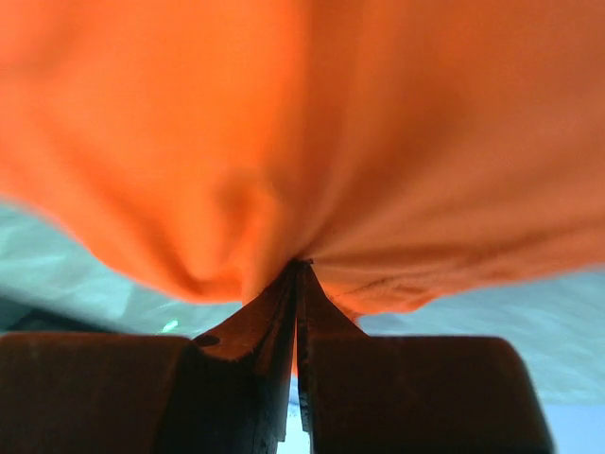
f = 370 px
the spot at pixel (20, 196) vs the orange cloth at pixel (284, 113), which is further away the spot at pixel (20, 196)
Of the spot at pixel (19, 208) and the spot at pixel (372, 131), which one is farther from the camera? the spot at pixel (19, 208)
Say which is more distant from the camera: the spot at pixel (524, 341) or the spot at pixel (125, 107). the spot at pixel (524, 341)
